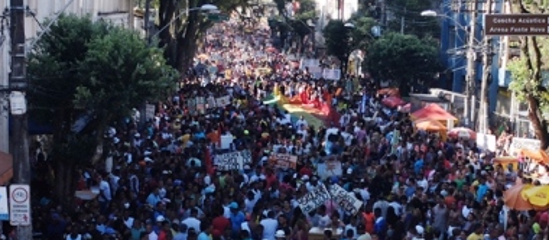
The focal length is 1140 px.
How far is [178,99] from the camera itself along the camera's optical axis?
149ft

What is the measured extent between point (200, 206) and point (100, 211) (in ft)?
6.22

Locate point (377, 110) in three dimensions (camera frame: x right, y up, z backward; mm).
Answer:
(3941, 360, -43515)

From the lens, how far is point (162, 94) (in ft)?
71.8

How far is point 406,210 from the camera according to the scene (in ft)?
66.5

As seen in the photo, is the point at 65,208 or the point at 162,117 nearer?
the point at 65,208

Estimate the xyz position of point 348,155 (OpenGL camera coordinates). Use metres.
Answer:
(1.87, -0.89, -28.72)

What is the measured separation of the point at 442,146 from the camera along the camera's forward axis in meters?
31.3

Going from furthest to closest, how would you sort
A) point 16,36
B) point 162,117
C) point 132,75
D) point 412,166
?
point 162,117 > point 412,166 > point 132,75 > point 16,36

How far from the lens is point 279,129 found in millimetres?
33426

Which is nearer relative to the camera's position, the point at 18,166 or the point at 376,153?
the point at 18,166

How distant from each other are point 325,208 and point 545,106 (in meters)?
14.6

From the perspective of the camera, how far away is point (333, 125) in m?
37.1

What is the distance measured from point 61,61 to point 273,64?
185 ft

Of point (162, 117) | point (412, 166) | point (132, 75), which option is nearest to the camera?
point (132, 75)

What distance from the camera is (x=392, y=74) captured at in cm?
6098

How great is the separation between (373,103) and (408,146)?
16.4 metres

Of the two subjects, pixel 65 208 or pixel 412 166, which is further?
pixel 412 166

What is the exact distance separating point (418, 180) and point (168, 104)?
16.1m

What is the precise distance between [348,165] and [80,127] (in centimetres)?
839

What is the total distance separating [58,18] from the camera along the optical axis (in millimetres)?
21758

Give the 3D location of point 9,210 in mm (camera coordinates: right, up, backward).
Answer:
(-3591, -1228, -15743)

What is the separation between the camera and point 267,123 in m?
34.5
